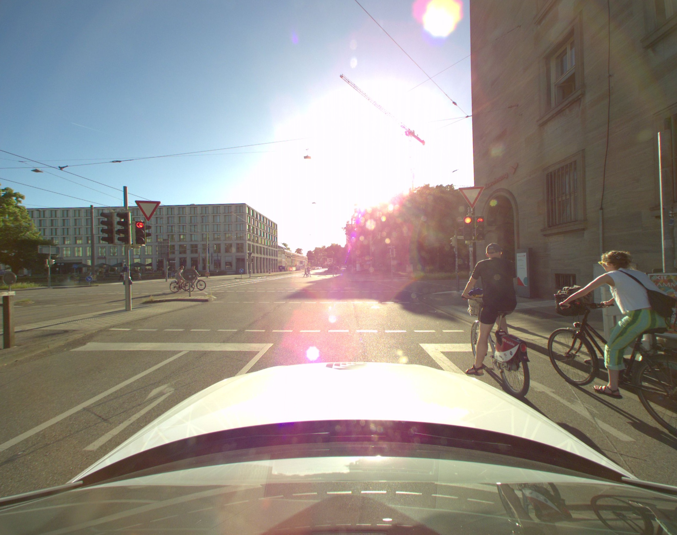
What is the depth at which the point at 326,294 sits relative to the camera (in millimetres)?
15074

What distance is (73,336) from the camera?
5.66 metres

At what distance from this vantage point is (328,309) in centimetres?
936

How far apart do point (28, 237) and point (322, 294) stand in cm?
5200

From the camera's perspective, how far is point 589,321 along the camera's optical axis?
3073 mm

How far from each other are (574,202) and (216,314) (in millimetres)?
12191

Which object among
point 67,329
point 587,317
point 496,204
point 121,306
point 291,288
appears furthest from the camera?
point 291,288

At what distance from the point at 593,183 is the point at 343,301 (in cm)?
946

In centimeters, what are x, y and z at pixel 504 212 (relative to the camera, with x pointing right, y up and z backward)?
(872, 287, -1369)

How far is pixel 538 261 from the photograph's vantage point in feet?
32.1

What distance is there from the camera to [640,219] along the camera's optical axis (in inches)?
250

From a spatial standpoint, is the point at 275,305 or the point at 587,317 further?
the point at 275,305

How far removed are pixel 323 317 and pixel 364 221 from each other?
141 feet

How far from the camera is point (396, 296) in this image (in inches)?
544

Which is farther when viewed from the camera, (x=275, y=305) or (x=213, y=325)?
(x=275, y=305)

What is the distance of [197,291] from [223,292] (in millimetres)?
3272

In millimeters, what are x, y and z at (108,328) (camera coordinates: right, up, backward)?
(-6154, -1607, -6625)

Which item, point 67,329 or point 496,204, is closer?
point 67,329

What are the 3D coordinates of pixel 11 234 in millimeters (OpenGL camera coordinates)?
(-47139, 4381, -36017)

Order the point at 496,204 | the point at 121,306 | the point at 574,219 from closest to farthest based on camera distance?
the point at 574,219 → the point at 121,306 → the point at 496,204

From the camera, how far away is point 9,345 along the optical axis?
192 inches

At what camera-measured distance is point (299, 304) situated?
1073 cm

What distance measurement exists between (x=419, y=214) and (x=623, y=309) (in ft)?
142
